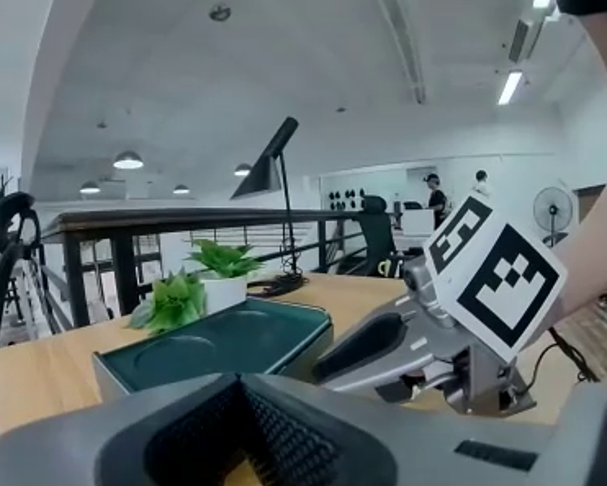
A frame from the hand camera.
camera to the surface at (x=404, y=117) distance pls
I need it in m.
5.372 meters.

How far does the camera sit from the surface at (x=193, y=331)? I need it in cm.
26.3 centimeters.

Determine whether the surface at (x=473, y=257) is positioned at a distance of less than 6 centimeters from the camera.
No.

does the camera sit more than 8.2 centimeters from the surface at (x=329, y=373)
Yes.

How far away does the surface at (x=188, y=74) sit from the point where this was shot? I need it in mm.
3275 millimeters.

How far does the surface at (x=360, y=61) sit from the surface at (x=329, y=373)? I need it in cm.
496.3 centimeters.

